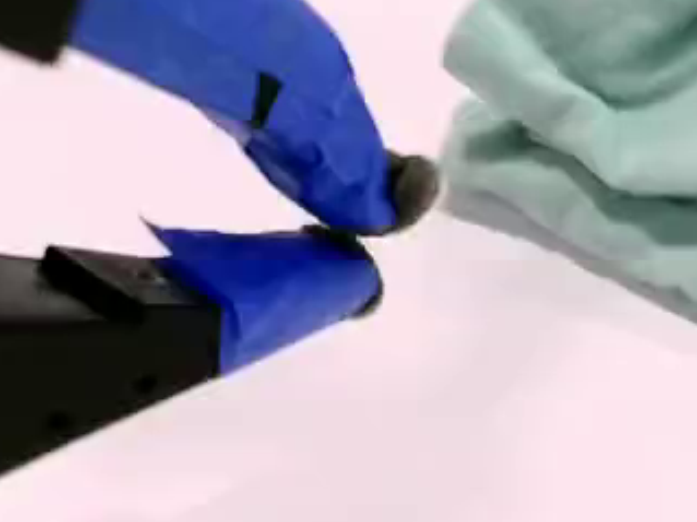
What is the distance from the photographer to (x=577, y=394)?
186 mm

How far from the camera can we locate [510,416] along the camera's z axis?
7.62 inches

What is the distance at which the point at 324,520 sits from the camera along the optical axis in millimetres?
209

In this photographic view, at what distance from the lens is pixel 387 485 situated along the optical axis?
0.204 m

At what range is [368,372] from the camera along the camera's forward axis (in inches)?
9.03

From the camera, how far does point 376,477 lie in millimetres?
207

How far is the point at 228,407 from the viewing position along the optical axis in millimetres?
257
